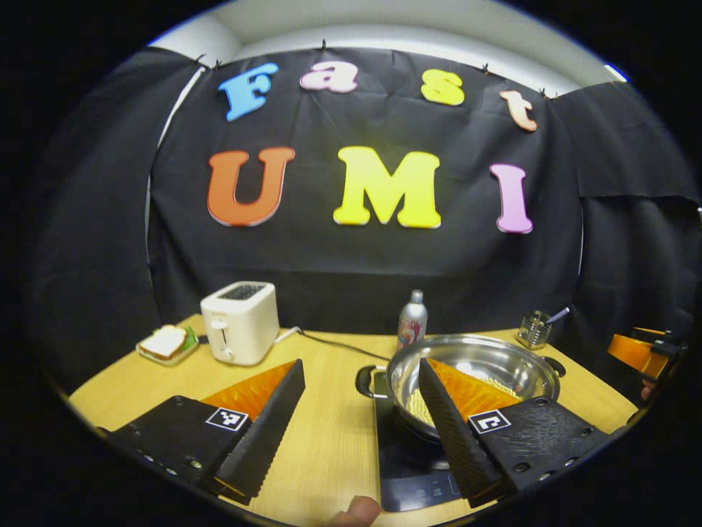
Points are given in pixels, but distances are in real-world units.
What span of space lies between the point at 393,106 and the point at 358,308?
866 millimetres

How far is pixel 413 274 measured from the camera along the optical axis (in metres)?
0.754

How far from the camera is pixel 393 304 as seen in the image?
0.770m

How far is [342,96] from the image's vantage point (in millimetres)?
683

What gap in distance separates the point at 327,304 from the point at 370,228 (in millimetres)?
311

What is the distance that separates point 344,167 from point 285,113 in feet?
1.181

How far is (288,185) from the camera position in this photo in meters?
0.703

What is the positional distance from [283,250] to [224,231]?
221 millimetres

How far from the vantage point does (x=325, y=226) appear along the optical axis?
0.730m

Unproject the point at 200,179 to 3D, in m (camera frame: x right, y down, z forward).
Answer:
(-0.545, -0.339, 0.662)

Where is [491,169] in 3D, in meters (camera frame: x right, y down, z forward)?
(0.509, -0.401, 0.684)

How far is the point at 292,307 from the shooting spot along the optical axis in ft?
2.456

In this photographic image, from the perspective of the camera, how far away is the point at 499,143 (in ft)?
2.173

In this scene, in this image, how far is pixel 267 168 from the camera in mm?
689

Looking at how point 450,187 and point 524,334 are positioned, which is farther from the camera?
point 450,187

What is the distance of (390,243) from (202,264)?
0.649 meters

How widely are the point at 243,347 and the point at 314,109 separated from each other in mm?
889

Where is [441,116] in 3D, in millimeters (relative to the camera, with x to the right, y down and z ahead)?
(334, -654, 691)

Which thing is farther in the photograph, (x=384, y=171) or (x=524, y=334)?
(x=384, y=171)

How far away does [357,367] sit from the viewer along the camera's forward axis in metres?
0.477
